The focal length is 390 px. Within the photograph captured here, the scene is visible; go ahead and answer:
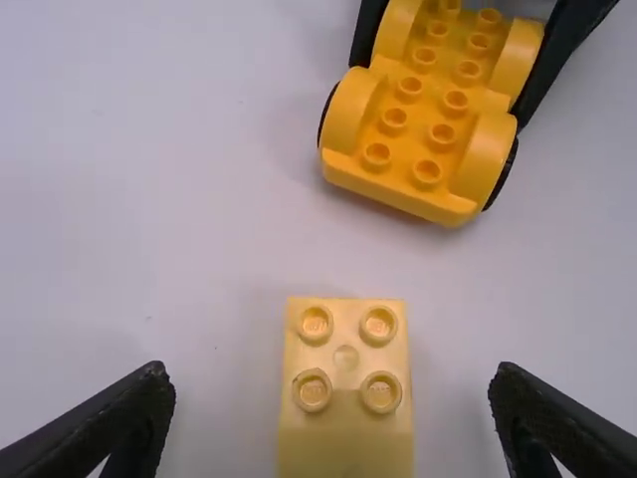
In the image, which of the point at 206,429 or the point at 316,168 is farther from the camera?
the point at 316,168

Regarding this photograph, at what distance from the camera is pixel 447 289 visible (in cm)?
12.6

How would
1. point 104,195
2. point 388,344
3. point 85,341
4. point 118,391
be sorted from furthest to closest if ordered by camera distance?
point 104,195 > point 85,341 > point 388,344 > point 118,391

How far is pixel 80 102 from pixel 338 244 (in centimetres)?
12.7

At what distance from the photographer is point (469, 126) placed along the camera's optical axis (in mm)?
124

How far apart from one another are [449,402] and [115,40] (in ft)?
0.671

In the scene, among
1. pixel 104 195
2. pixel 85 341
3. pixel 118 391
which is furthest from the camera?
pixel 104 195

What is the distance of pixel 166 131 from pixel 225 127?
2.3cm

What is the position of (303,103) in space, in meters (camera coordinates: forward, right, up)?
(0.161, -0.010, 0.058)

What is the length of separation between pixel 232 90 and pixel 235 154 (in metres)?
0.035

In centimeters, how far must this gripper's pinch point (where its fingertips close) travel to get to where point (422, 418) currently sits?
3.4

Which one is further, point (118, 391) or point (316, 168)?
point (316, 168)

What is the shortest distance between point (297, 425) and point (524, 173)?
0.394 ft

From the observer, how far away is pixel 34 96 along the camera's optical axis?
0.163 m

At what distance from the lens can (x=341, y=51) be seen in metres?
0.175

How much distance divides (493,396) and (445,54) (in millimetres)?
116

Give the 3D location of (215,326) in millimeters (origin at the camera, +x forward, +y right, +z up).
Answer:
(121, -35, -26)

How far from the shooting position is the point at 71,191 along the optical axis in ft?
0.468

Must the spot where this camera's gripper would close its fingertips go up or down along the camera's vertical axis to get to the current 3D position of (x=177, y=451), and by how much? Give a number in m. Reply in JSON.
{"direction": "down", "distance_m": 0.023}

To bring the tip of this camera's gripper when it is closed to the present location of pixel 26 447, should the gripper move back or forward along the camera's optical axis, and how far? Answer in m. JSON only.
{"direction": "back", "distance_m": 0.038}

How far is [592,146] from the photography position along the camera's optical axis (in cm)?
15.1

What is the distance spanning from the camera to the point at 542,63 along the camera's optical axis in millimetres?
129

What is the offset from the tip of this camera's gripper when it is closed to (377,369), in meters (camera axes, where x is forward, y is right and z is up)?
(0.001, 0.012, 0.003)

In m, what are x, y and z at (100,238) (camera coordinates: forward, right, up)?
(0.134, -0.079, 0.002)

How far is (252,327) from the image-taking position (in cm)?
12.1

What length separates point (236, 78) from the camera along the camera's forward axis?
168 mm
